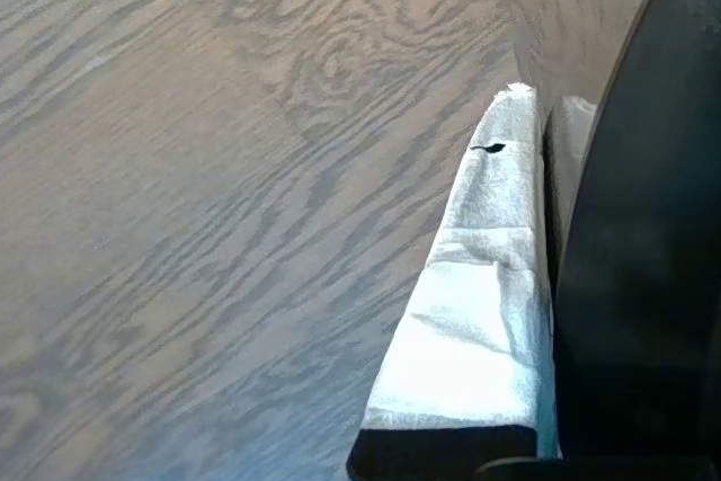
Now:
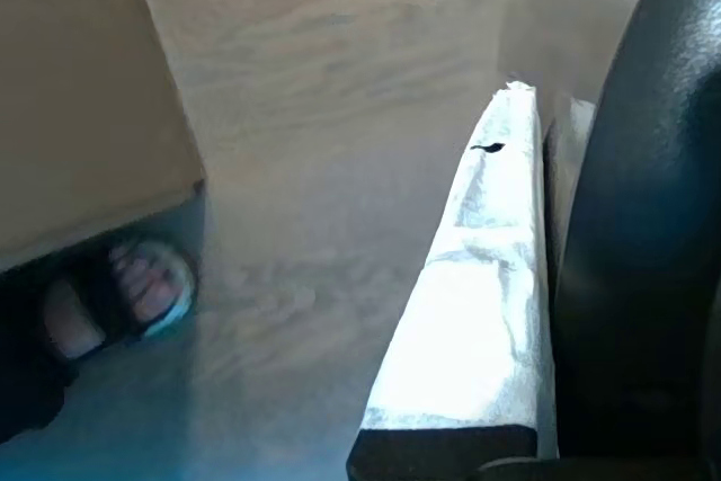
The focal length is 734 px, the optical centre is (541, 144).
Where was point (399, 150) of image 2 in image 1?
[44, 187]
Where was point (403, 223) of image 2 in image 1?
[96, 275]
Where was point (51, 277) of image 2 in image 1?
out of view
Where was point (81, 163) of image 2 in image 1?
out of view
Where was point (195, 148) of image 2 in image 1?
out of view
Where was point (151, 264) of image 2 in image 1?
out of view
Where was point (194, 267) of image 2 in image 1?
out of view
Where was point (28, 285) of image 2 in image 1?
out of view
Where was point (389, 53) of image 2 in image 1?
out of view
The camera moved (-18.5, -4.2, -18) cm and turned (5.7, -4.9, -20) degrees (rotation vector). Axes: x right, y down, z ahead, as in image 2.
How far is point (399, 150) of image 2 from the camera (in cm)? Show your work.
Same point in image 1: (44, 187)
Lens distortion: small
Corrected for the turn = (44, 187) rotated by (-5.7, 4.9, 20) degrees = (132, 101)
Parallax in x = 132 - 399 = -267 px
Pixels from centre = 132 - 541 = -409 px
Depth = (focal length * move right - pixels from centre * move ahead) / parallax = (734 * (-18.5) - (-409) * (-18)) / (-267) = (-13579 - 7362) / (-267) = -20941 / (-267) = 78.4 cm
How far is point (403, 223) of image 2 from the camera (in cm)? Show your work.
Same point in image 1: (96, 275)
Lens distortion: small
Corrected for the turn = (96, 275) rotated by (-5.7, 4.9, 20) degrees = (143, 197)
Parallax in x = 143 - 403 = -260 px
Pixels from centre = 143 - 541 = -398 px
Depth = (focal length * move right - pixels from centre * move ahead) / parallax = (734 * (-18.5) - (-398) * (-18)) / (-260) = (-13579 - 7164) / (-260) = -20743 / (-260) = 79.8 cm
